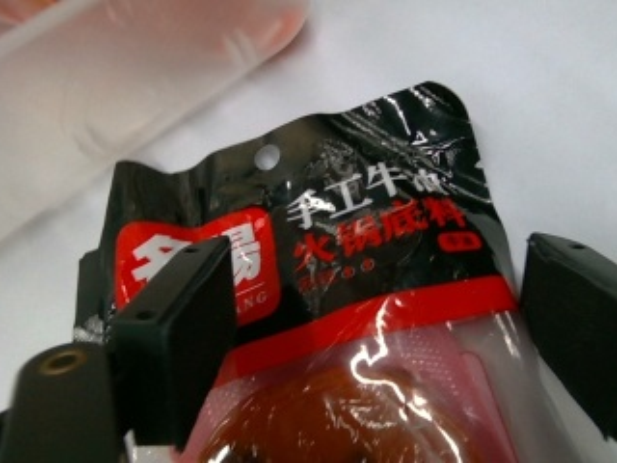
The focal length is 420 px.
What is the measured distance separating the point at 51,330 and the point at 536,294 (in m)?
0.125

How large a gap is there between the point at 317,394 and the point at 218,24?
0.096 m

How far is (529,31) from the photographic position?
0.128 metres

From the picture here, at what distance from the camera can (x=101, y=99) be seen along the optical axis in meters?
0.110

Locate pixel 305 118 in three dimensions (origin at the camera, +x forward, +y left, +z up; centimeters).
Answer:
(11.6, 0.1, 3.1)

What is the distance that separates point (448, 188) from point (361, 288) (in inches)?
1.36

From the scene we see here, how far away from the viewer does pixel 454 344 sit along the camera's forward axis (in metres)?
0.087

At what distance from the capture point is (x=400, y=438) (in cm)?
7.7

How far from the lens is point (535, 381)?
0.085 meters

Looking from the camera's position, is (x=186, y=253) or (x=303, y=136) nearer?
(x=186, y=253)

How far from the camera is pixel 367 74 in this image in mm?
133

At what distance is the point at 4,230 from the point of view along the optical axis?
0.128 meters

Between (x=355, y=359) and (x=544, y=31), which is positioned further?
(x=544, y=31)

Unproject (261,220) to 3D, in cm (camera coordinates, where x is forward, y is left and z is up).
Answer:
(10.6, 1.2, 0.3)

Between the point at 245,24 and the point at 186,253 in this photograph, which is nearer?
the point at 186,253

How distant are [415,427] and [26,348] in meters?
0.108

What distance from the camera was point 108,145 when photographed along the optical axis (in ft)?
0.412

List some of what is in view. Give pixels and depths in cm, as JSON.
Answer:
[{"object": "black-and-red sauce packet", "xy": [384, 222], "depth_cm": 9.9}]
